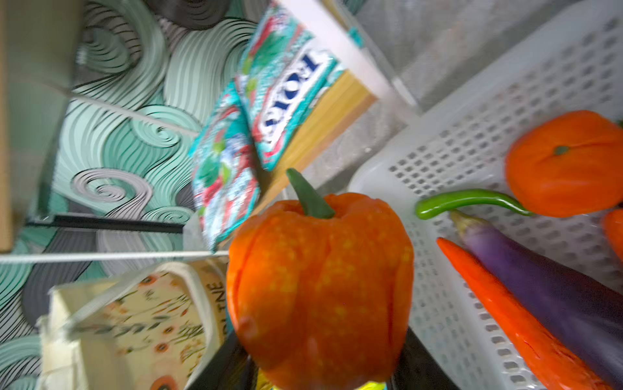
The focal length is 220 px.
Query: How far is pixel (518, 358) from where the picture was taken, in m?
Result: ~0.194 meters
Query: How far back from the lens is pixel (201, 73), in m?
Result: ~0.468 meters
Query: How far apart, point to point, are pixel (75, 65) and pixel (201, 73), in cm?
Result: ~20.0 centimeters
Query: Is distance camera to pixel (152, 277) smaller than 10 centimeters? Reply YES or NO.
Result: NO
